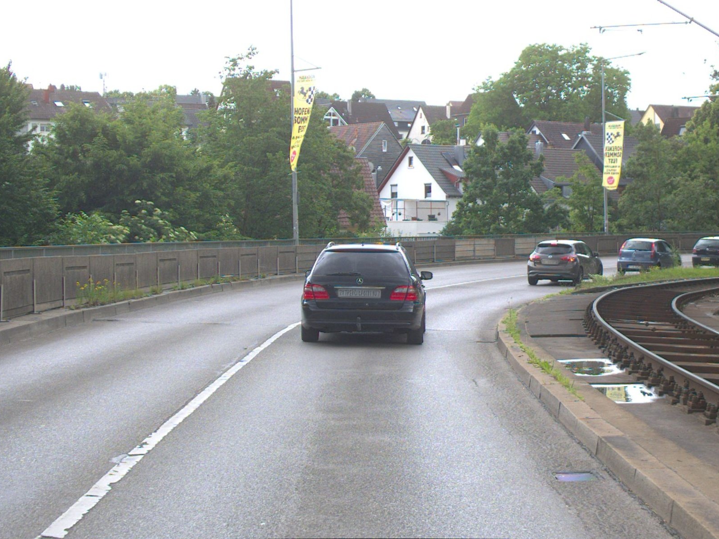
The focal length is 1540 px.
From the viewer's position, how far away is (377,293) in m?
21.2

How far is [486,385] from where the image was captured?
655 inches

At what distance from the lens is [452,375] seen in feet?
58.5

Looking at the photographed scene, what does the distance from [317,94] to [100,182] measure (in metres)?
8.51

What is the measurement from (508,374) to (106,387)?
479cm

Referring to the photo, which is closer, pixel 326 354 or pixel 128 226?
pixel 326 354

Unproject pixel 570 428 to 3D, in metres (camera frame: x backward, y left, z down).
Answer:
(-12.77, -1.75, 1.31)

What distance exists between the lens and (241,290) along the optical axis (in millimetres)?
40431

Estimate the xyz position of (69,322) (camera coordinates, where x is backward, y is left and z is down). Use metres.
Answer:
(-24.17, 4.54, 0.82)

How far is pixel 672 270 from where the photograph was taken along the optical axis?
53.0 m

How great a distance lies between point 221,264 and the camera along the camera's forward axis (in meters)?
40.4

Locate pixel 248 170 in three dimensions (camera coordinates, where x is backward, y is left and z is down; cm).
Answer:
(-5867, 422, -376)

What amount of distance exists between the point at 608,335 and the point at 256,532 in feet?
46.9

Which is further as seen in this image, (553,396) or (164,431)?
(553,396)

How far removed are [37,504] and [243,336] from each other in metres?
15.1

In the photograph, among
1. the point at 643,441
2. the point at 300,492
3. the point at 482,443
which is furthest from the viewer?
the point at 482,443

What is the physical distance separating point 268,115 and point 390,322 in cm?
4354

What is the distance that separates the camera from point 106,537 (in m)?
7.98

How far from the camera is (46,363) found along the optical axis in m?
18.3

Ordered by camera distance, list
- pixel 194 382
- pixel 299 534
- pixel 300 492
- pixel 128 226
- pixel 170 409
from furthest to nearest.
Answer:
pixel 128 226
pixel 194 382
pixel 170 409
pixel 300 492
pixel 299 534

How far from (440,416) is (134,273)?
1873cm

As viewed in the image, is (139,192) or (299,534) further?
(139,192)

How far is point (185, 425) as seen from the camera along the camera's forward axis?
12.7 metres
